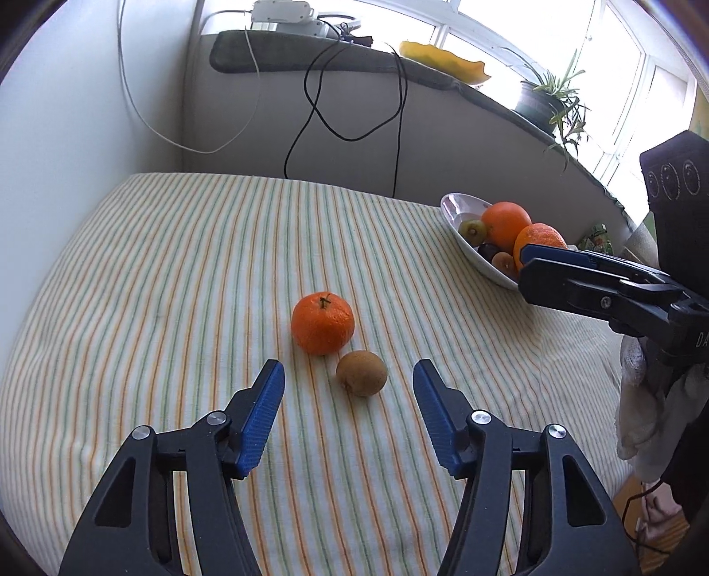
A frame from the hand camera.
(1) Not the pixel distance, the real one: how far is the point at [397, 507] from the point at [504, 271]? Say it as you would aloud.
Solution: Nine inches.
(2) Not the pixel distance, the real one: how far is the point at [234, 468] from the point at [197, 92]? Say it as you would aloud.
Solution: Twenty inches.
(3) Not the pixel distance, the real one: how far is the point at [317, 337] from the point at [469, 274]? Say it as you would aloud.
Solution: Seven inches.
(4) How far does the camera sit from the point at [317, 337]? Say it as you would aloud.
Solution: Six inches.
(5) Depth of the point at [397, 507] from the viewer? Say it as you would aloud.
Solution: Four inches.
